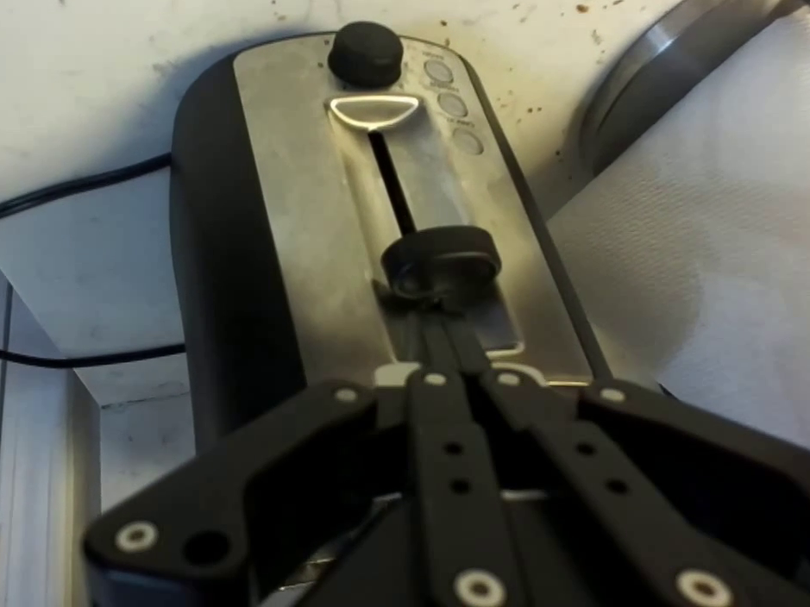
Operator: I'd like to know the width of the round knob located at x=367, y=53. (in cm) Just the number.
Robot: 2.8
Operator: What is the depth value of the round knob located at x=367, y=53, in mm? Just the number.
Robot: 237
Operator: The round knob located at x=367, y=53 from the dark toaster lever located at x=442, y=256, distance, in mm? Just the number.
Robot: 96
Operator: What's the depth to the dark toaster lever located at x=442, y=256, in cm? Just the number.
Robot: 18.5
